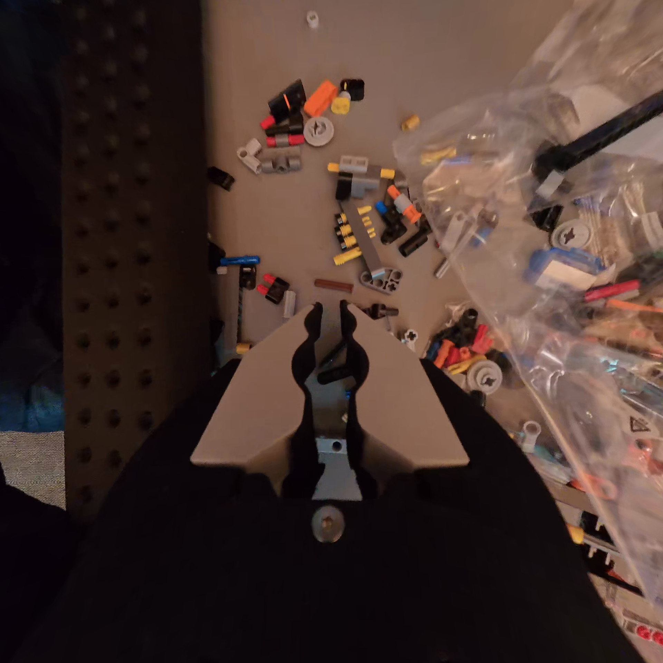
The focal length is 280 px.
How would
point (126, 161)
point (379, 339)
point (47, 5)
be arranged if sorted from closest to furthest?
point (379, 339)
point (126, 161)
point (47, 5)

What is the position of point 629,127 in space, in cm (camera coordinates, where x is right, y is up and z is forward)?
(14.6, 10.0, 13.6)

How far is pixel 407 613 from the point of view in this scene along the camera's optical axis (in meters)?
0.040

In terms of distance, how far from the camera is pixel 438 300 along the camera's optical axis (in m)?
0.169

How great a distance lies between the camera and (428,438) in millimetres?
69

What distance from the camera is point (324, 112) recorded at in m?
0.179

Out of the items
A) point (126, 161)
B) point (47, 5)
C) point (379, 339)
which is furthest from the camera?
point (47, 5)

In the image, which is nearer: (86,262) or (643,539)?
(643,539)

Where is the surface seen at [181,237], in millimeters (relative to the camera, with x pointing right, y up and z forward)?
(-85, 53, 157)

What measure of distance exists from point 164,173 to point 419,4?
0.636 ft

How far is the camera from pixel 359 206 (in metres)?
0.174

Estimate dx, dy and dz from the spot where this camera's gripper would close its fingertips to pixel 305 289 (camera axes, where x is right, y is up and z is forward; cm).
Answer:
(-1.7, 1.2, 2.3)

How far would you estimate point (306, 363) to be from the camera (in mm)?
102

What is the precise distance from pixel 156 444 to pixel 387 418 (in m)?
0.057

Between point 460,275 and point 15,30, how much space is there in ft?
1.470

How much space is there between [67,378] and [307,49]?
0.828ft

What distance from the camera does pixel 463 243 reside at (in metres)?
0.169

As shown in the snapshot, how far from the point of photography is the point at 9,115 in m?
0.260

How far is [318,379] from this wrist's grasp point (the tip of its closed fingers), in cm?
4.6

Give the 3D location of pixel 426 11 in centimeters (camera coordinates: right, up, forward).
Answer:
(6.1, 20.4, 17.7)

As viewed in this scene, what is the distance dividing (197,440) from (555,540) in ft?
0.251

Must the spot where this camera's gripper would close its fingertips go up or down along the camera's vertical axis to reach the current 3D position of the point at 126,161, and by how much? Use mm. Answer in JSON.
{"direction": "up", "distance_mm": 84}

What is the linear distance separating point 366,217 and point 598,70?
0.542 ft

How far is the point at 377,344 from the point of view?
101 millimetres

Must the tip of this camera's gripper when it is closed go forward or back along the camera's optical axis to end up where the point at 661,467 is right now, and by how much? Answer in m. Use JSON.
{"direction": "back", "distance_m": 0.031}

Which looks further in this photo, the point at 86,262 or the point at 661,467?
the point at 86,262
